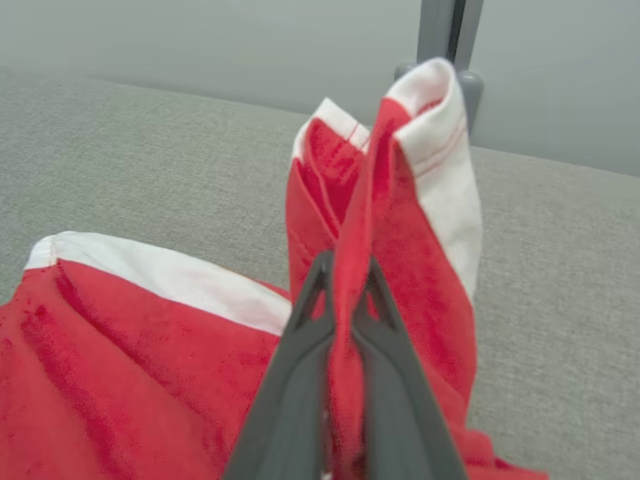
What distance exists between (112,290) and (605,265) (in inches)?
9.54

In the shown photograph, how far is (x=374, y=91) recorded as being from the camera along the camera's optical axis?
22.28 inches

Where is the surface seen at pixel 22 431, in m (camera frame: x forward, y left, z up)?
(0.160, 0.107, -0.069)

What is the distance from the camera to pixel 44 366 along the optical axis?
0.18 m

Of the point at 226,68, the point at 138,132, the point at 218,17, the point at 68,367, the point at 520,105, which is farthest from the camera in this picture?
the point at 226,68

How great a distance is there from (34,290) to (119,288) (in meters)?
0.04

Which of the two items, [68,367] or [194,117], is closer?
[68,367]

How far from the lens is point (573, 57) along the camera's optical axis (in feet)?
1.47

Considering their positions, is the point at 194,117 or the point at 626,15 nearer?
the point at 194,117

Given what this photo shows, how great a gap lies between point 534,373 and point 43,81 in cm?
43.8

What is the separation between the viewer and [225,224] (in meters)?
0.25

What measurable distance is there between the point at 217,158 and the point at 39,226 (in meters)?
0.11

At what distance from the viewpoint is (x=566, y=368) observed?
186 mm

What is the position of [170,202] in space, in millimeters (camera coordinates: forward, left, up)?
(266, 90, 23)

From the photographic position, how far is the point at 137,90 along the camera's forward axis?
14.77 inches

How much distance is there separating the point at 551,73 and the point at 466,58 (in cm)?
9.8

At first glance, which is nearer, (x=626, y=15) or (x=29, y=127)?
(x=29, y=127)

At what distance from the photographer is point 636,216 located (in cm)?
23.9

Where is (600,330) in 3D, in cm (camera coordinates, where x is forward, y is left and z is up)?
(19.6, -13.3, -4.3)

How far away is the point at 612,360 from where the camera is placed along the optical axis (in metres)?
0.19

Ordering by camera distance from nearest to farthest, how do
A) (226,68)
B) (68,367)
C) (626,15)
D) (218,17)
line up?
(68,367), (626,15), (218,17), (226,68)

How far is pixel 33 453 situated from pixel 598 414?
0.719 ft

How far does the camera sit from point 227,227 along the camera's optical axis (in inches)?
9.84
